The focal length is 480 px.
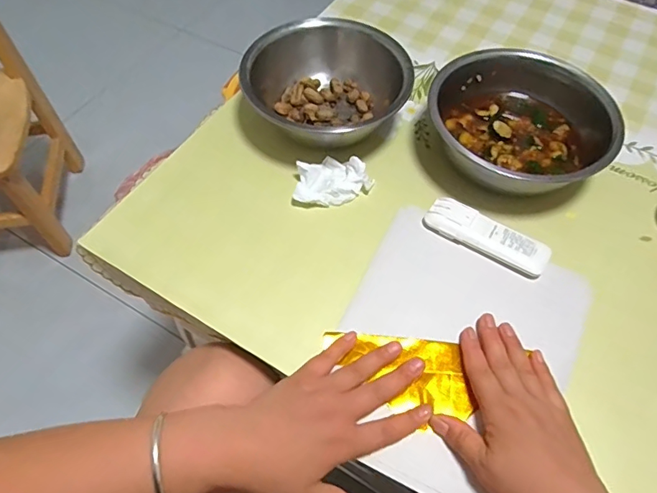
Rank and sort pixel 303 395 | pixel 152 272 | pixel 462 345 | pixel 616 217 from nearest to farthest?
pixel 303 395 < pixel 462 345 < pixel 152 272 < pixel 616 217

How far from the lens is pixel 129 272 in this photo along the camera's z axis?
47.8 cm

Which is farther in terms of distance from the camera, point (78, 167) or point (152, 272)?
point (78, 167)

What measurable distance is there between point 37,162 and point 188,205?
0.945 m

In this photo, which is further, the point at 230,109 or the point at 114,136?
the point at 114,136

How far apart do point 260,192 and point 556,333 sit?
337 millimetres

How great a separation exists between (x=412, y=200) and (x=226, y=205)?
20.8 centimetres

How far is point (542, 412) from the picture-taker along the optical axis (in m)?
0.379

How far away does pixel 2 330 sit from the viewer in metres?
1.060

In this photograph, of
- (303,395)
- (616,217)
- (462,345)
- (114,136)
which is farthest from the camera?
(114,136)

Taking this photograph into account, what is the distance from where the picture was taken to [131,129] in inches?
54.07

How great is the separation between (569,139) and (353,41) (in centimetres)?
27.7

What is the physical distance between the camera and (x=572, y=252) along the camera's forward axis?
51.1 cm

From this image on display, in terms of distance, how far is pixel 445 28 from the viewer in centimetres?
70.8

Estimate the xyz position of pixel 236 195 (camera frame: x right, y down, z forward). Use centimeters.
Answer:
(-10.4, -5.8, 54.4)

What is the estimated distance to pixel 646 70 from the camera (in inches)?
25.87

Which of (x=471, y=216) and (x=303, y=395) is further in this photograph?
(x=471, y=216)

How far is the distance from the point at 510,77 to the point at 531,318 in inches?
12.27

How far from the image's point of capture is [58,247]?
101.6cm

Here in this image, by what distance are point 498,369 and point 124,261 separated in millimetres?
371

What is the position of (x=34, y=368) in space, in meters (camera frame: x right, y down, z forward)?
(-0.658, 0.272, 1.075)

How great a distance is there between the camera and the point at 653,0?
106.2 cm

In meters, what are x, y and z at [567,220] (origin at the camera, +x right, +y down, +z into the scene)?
(0.262, -0.028, 0.528)
